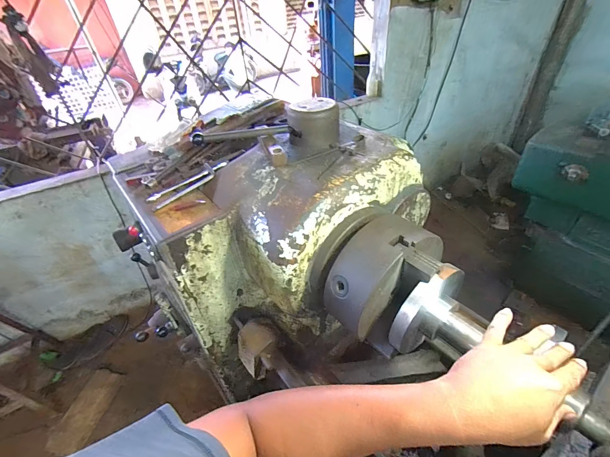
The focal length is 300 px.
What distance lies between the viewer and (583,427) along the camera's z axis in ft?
1.142

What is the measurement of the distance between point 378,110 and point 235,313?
1718 mm

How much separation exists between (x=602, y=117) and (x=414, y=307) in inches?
65.40

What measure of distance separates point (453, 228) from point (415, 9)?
4.429ft

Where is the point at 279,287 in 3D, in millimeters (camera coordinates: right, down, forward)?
(-49, 112, 559)

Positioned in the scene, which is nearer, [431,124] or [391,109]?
[391,109]

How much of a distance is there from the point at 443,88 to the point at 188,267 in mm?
2244

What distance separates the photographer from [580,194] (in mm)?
1410

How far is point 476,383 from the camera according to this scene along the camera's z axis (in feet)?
0.949

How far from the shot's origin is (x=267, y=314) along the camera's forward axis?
2.557 ft

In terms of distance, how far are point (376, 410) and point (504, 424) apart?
0.372 ft

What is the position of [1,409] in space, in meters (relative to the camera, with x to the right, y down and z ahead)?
(-1.512, 0.906, 1.455)

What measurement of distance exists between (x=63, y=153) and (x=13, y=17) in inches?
37.25

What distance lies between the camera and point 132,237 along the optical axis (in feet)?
2.274

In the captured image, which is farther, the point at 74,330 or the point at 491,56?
the point at 491,56

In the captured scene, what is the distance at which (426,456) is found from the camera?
0.526 metres

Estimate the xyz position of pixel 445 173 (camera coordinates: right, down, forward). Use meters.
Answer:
(1.216, -0.471, 2.638)

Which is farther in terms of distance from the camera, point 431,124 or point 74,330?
point 431,124

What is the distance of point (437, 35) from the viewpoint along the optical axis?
1889 mm

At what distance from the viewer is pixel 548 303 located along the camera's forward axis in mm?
1562

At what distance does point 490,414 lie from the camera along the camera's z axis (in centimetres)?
27.1

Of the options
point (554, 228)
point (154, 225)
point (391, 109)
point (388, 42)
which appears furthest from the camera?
point (391, 109)

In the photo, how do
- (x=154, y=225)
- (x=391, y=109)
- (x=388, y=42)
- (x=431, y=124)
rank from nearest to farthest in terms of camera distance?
1. (x=154, y=225)
2. (x=388, y=42)
3. (x=391, y=109)
4. (x=431, y=124)
